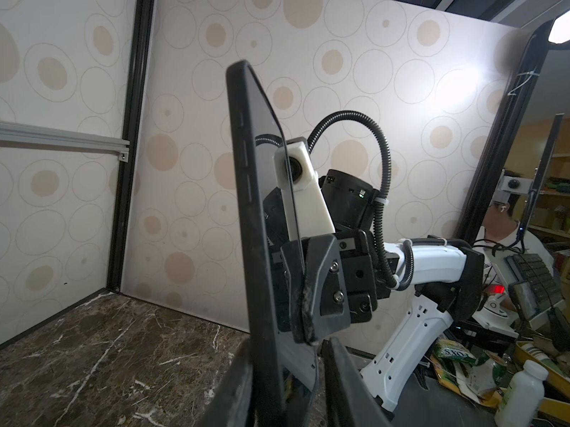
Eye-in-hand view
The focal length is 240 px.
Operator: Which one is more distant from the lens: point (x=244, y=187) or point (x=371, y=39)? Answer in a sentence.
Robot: Point (x=371, y=39) is further.
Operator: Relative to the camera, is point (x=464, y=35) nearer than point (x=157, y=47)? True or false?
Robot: true
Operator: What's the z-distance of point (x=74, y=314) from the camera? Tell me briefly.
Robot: Approximately 64.1 cm.
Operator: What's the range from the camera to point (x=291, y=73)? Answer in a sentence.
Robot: It's about 67.7 cm away.
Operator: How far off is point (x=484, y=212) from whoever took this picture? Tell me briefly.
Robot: Close to 63.7 cm.
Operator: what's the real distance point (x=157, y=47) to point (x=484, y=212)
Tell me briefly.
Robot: 102.7 cm or so.
